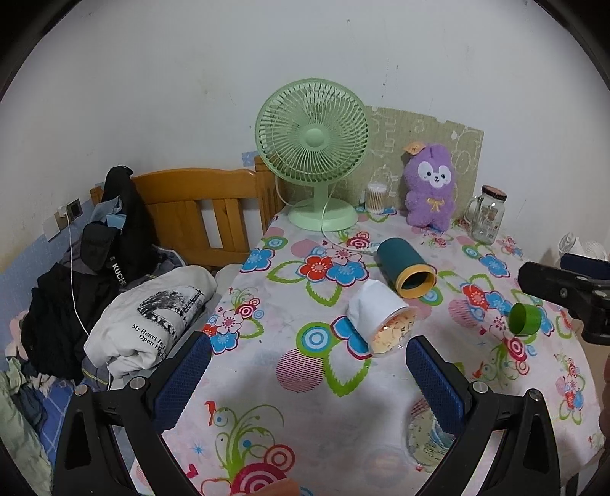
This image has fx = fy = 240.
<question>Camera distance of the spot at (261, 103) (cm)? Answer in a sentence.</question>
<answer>The spot at (261, 103) sits 51.5 cm from the camera.</answer>
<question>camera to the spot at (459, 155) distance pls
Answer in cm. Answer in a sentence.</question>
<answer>From the viewpoint of this photo, the spot at (459, 155) is 49.4 cm away.</answer>
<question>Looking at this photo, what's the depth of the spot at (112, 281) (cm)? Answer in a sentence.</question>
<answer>The spot at (112, 281) appears at a camera distance of 57.4 cm.</answer>
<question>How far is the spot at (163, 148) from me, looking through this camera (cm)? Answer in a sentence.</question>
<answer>The estimated depth of the spot at (163, 148) from the camera is 61.5 cm.</answer>
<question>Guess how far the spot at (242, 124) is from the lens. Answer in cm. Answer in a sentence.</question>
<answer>The distance from the camera to the spot at (242, 124) is 55.6 cm.</answer>
